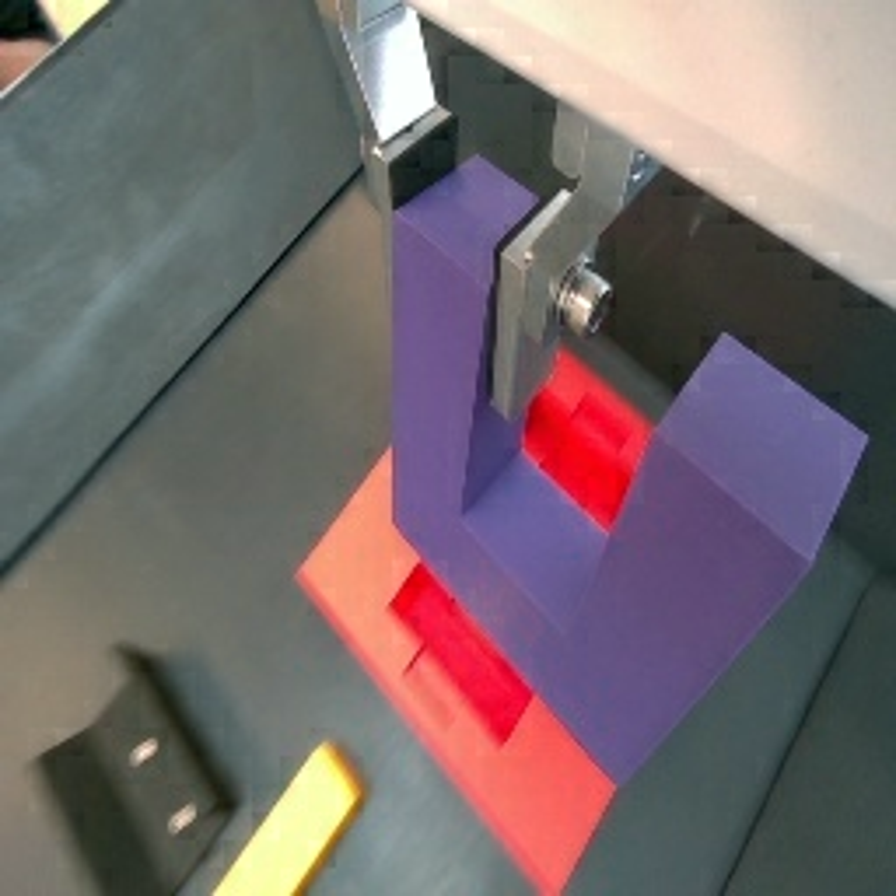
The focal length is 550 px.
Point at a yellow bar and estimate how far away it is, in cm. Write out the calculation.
Pixel: (292, 845)
Opposite edges: (268, 815), (325, 856)
Apparent span = √((325 - 268)² + (856 - 815)²) = 70 px
Physical span ≈ 4.3 cm
Depth = focal length · physical span / apparent span = 550 · 4.3 / 70 = 33.8 cm
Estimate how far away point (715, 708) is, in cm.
39.0
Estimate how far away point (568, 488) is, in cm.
44.1
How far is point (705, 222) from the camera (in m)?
0.39
